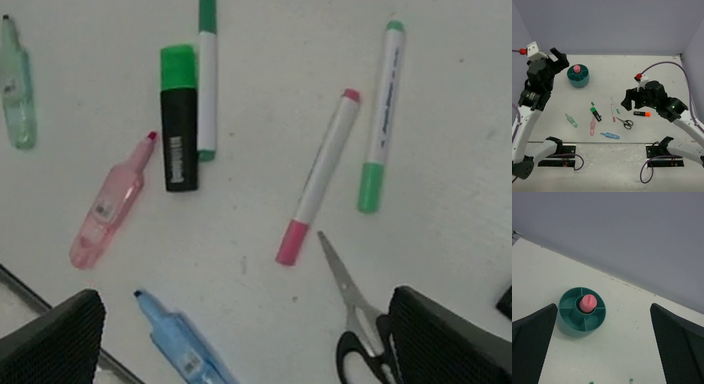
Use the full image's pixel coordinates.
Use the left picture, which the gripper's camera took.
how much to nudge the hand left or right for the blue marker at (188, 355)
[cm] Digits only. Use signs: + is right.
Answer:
-4.2
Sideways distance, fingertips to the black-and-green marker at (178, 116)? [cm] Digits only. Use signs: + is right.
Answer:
-5.1
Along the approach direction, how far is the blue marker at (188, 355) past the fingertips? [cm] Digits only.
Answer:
9.6
